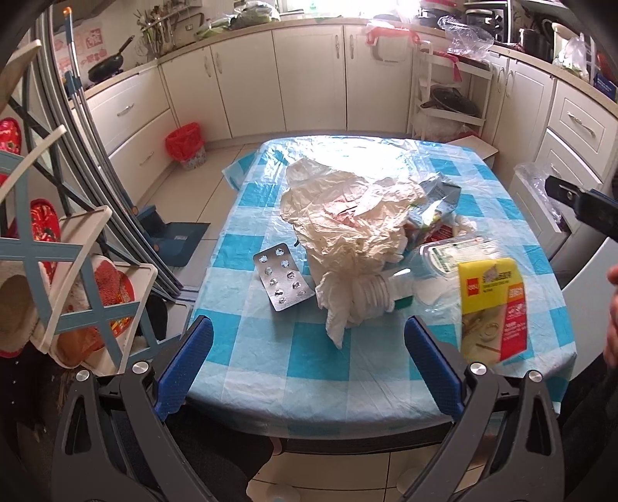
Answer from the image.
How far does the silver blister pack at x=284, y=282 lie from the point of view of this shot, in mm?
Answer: Estimated at 261 mm.
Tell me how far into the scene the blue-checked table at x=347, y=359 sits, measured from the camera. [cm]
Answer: Roughly 20.0 cm.
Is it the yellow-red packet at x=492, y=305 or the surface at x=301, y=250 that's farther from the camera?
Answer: That's the surface at x=301, y=250.
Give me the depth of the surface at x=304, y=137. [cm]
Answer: About 47.9 cm from the camera.
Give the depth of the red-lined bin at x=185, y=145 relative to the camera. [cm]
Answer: I'd estimate 118.6 cm.
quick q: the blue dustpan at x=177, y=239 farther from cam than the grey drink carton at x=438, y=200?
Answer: Yes
